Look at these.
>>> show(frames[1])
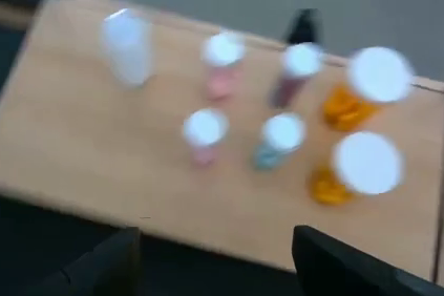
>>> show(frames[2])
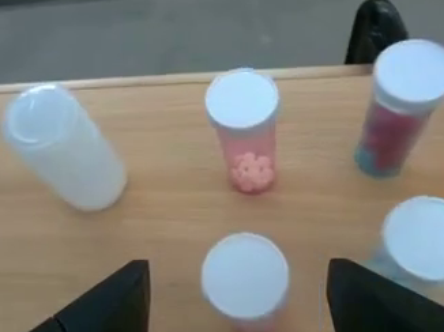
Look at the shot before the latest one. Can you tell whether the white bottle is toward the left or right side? left
